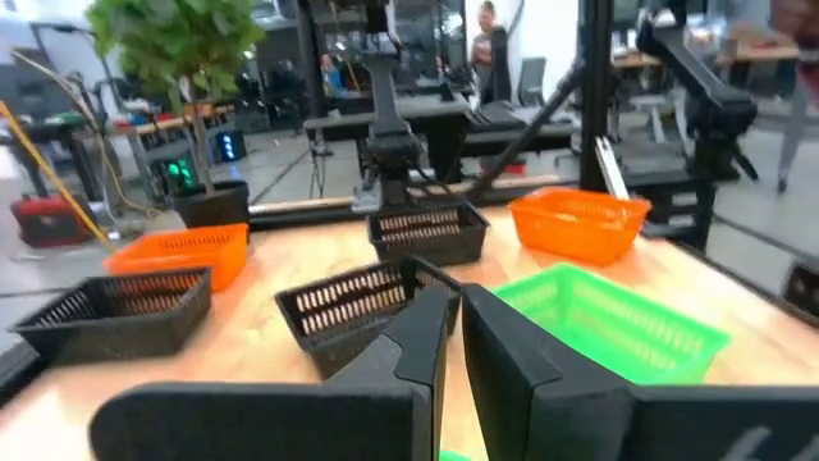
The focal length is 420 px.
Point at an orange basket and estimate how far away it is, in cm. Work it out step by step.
Location: (579, 224)
Edge pixels: (513, 215), (635, 234)
Size in the image = √((635 − 513)² + (234 − 215)²) = 123 px
Physical size ≈ 15.8 cm
Distance = focal length × physical size / size in the image = 420 × 15.8 / 123 = 54.0 cm
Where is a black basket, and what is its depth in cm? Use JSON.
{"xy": [111, 334], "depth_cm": 39.0}
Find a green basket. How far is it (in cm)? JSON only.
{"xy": [658, 347], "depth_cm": 32.2}
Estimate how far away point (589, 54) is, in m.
0.70
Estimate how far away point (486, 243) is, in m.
0.61
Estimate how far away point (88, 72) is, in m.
3.80
